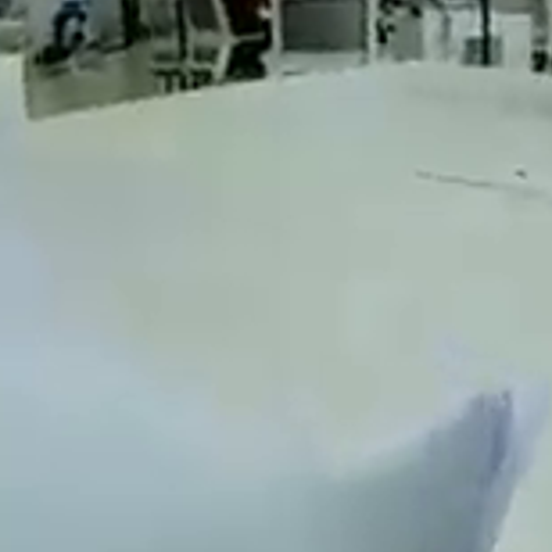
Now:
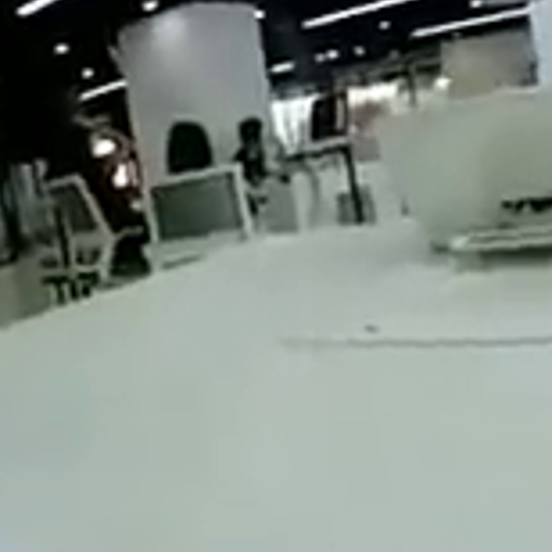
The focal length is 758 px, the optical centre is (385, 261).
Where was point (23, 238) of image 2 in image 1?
[140, 27]
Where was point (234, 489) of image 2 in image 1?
[365, 322]
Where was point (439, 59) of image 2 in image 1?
out of view
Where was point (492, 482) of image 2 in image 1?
out of view
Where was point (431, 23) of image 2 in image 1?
out of view
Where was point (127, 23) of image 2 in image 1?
out of view
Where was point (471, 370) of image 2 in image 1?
out of view
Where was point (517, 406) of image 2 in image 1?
out of view
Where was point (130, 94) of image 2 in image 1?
out of view
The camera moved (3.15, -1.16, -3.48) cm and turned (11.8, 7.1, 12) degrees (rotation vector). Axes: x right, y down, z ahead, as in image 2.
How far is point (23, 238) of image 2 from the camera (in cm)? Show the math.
Same point in image 1: (140, 27)
Lens distortion: too large to triangulate
Depth ≈ 486.2 cm
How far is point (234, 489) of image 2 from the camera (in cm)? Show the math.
Same point in image 1: (365, 322)
Lens distortion: too large to triangulate
Depth ≈ 28.7 cm
